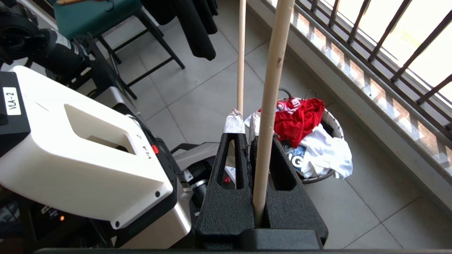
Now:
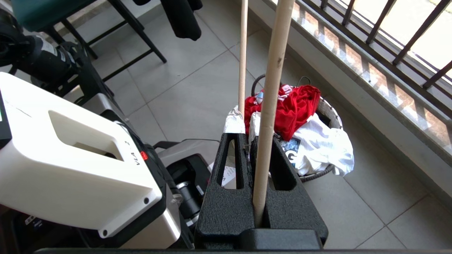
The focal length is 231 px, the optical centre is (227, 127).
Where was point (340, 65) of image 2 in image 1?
[344, 78]
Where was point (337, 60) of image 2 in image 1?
[342, 74]
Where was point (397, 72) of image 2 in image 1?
[395, 88]
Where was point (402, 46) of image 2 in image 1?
[400, 65]
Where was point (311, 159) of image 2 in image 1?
[315, 165]
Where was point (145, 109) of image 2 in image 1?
[166, 112]
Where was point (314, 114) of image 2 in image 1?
[319, 124]
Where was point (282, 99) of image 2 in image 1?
[291, 113]
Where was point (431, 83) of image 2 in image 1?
[424, 99]
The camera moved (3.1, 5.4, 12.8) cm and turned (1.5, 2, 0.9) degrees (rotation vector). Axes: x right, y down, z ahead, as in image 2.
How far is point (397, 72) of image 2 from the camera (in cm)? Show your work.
In image 1: (395, 88)
Lens distortion: small
With the camera's turn undone = (395, 88) rotated by (-1.5, -2, -0.9) degrees = (382, 93)
Disparity in y = 93 - 72 = 21 px
Pixels from centre = 93 - 127 = -34 px
Depth = (focal length * move down - pixels from centre * move ahead) / disparity = (231 * 5.4 - (-34) * 12.8) / 21 = (1247.4 - (-435.2)) / 21 = 1682.6 / 21 = 80.1 cm
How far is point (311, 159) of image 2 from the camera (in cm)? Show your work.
In image 1: (315, 165)
Lens distortion: small
With the camera's turn undone = (315, 165) rotated by (-1.5, -2, -0.9) degrees = (307, 169)
Disparity in y = 169 - 159 = 10 px
Pixels from centre = 169 - 127 = 42 px
Depth = (focal length * move down - pixels from centre * move ahead) / disparity = (231 * 5.4 - 42 * 12.8) / 10 = (1247.4 - 537.6) / 10 = 709.8 / 10 = 71.0 cm
